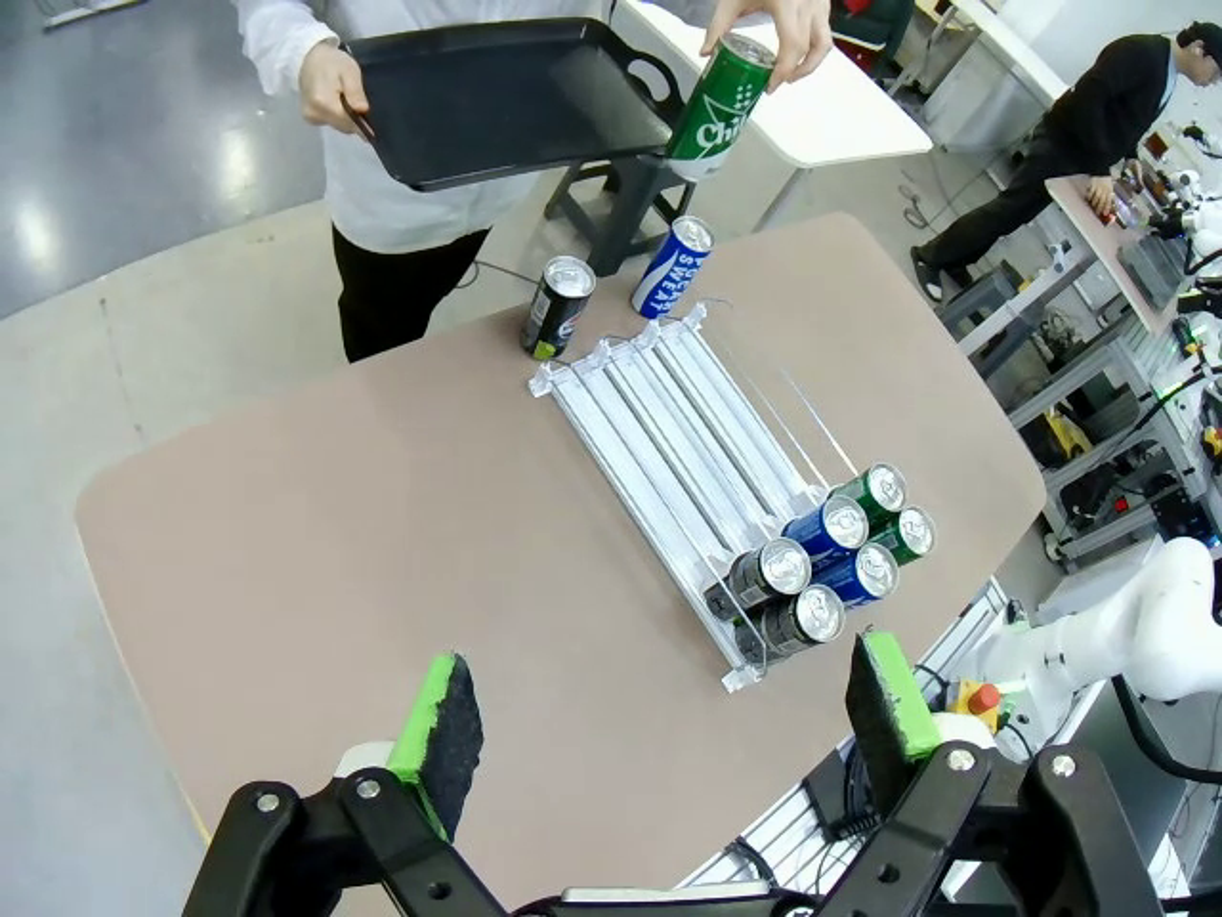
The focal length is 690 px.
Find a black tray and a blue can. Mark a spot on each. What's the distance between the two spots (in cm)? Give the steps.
Black tray: pixel (499, 115), depth ≈ 65.4 cm
Blue can: pixel (833, 530), depth ≈ 60.0 cm
Offset across the image ≈ 53.0 cm
Depth offset = 65.4 - 60.0 = 5.4 cm
Straight-line distance = sqrt(offset across the image^2 + depth offset^2) = sqrt(53.0^2 + 5.4^2) = 53.3 cm
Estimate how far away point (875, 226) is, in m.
2.735
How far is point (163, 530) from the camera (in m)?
0.532
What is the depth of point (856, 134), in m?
1.254
